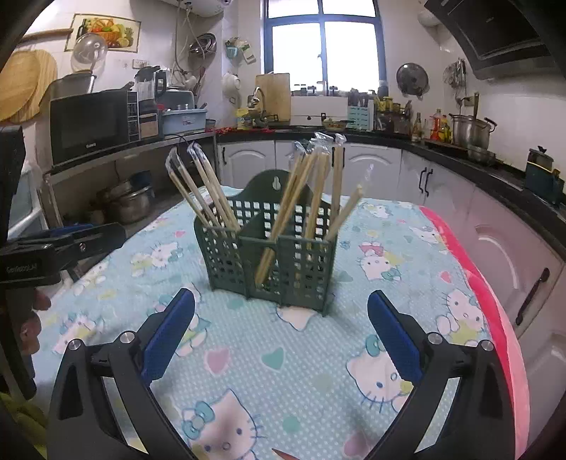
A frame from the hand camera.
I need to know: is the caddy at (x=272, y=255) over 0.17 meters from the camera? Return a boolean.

True

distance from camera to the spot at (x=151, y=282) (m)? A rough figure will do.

0.31 meters

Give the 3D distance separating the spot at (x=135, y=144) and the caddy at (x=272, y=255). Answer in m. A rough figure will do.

0.96 meters

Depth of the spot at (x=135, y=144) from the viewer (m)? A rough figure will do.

0.78 meters

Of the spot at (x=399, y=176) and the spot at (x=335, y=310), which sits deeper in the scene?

The spot at (x=399, y=176)

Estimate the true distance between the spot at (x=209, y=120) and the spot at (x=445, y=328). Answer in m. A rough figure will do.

1.69 meters

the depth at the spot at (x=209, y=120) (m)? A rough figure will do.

1.39 meters

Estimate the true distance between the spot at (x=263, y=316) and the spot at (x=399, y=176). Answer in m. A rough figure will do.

1.29 meters

